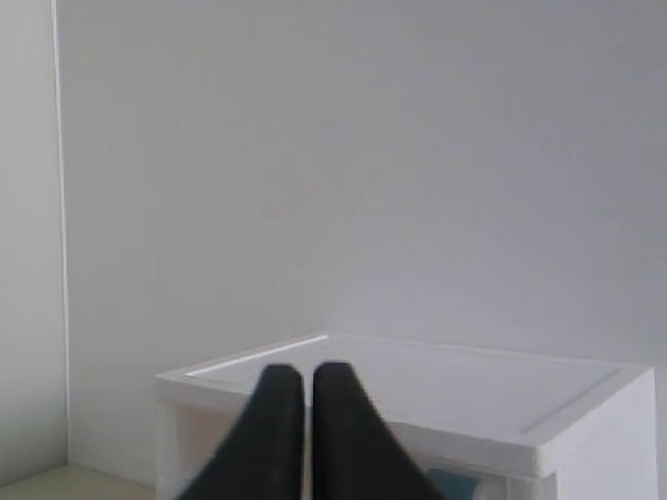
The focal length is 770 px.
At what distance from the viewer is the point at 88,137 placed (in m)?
1.047

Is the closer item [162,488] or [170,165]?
[162,488]

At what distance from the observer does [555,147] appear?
681 millimetres

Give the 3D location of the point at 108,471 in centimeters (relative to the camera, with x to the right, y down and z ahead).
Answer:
(-31.4, 30.7, 108.8)

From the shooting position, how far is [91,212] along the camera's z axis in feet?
3.476

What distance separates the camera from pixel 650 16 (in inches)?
24.57

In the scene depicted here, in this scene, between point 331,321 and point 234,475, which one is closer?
point 234,475

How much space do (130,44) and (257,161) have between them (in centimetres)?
26.3

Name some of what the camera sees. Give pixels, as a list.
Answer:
- bottle (452,489)

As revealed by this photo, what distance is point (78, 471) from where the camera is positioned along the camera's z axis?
3.671ft

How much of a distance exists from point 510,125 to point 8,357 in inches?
29.19

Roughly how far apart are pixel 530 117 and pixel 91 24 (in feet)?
2.069

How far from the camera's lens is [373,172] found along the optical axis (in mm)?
790

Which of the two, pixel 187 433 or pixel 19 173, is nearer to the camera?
pixel 187 433

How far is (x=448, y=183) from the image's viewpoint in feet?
2.440

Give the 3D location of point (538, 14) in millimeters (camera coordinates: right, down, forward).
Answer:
(181, -208, 676)

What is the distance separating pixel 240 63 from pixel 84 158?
12.22 inches

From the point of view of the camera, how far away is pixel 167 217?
0.974 meters
